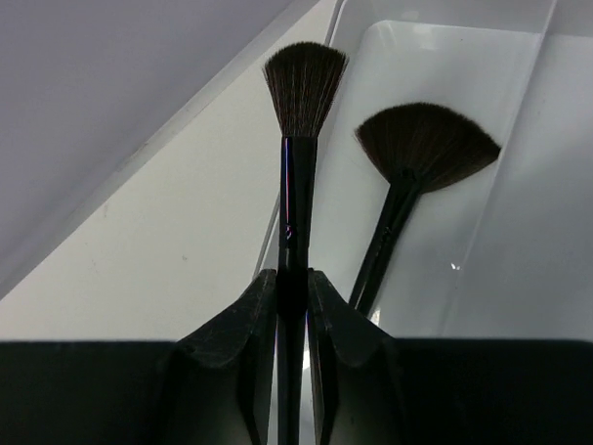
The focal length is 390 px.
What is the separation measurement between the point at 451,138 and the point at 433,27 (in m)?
0.071

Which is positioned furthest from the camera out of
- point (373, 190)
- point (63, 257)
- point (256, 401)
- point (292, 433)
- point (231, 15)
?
point (63, 257)

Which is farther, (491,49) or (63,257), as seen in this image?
(63,257)

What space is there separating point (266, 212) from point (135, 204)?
12.7cm

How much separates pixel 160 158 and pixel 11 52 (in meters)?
0.118

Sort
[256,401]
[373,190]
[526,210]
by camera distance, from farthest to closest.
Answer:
[373,190], [526,210], [256,401]

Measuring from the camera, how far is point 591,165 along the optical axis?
0.626 ft

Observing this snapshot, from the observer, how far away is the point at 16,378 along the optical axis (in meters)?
0.032

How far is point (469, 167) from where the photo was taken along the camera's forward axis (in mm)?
208

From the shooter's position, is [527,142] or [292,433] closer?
[292,433]

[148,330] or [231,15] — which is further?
[148,330]

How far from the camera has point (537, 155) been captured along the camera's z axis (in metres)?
0.201

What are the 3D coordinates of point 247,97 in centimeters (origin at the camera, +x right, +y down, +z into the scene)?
(-3.6, -9.2, 28.3)

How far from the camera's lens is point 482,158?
205 millimetres

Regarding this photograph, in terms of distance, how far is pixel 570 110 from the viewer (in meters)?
0.196

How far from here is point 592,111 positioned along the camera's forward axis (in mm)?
192

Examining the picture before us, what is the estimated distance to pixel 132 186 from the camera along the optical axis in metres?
0.326

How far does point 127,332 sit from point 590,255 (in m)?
0.321

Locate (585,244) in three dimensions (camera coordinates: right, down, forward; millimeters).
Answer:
(143, 11, 190)

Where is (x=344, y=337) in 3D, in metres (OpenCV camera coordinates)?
(0.010, 0.024, 0.081)

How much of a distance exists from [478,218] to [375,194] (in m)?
0.059

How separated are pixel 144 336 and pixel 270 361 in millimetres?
236

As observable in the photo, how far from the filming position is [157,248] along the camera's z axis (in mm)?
309
